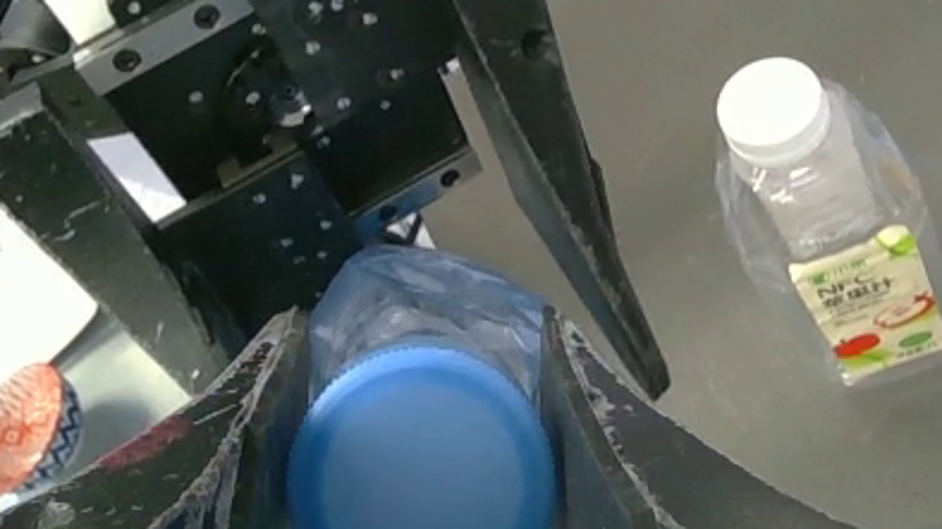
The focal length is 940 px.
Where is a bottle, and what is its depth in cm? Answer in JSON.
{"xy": [826, 219], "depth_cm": 37.6}
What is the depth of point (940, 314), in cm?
44.4
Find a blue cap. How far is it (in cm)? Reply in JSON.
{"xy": [421, 484], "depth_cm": 11.3}
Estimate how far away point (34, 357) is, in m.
0.905
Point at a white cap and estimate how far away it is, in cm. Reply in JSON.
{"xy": [773, 101], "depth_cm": 35.6}
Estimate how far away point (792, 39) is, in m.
0.637
